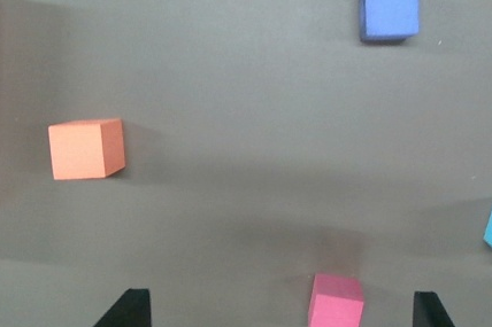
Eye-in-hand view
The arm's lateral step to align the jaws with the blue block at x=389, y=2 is nine centimetres to the right.
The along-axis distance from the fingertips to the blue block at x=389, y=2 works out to thirty-four centimetres.
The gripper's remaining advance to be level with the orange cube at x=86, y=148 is thirty-four centimetres.
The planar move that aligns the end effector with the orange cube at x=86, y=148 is twenty-five centimetres to the left and one centimetre up.
